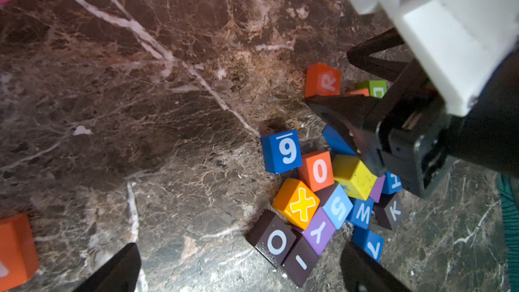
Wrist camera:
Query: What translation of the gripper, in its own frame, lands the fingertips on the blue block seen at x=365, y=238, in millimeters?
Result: Right 131 millimeters, down 95 millimeters, forward 83 millimeters.
